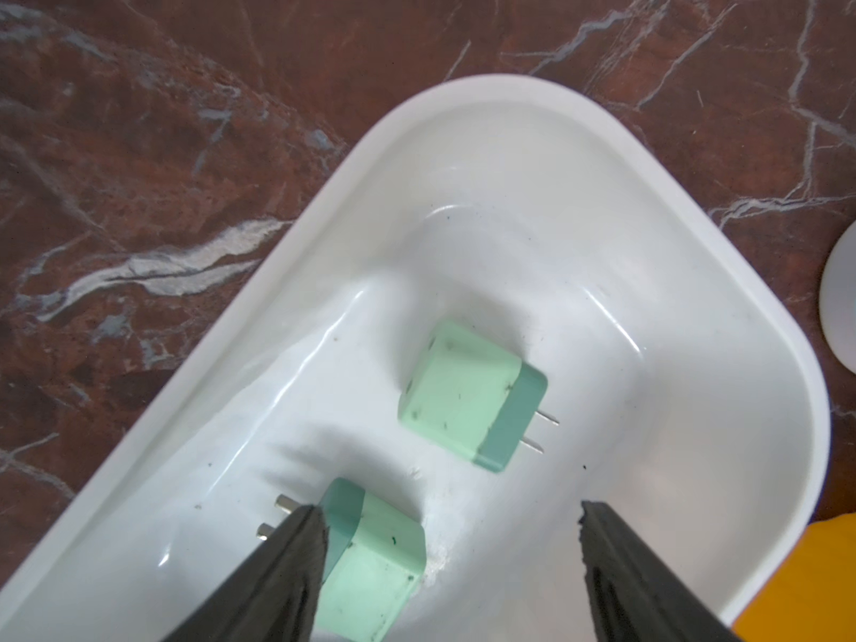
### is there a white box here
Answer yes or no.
yes

